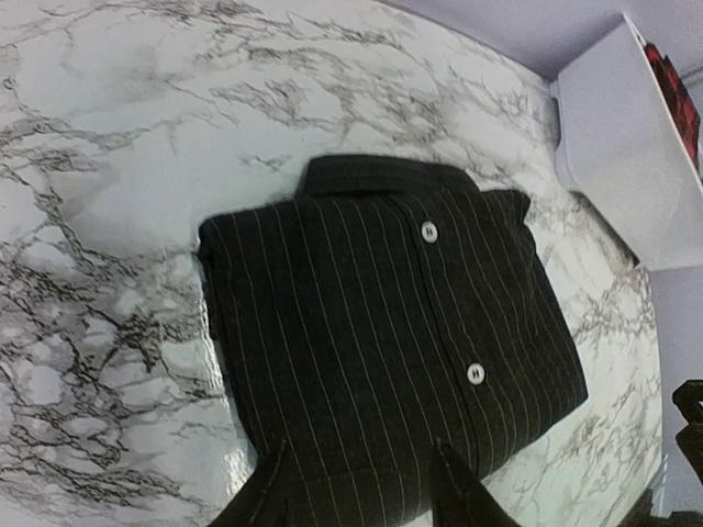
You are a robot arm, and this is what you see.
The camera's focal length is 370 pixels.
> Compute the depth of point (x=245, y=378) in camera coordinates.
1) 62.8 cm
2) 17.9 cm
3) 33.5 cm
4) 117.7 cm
2
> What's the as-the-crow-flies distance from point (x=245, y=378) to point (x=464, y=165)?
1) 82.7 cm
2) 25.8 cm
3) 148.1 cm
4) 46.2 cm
2
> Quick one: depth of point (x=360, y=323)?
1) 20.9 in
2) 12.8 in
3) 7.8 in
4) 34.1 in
3
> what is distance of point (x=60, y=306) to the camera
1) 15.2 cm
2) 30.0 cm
1
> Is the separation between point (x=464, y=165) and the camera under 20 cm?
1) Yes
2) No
2
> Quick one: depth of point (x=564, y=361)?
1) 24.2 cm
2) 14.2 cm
1
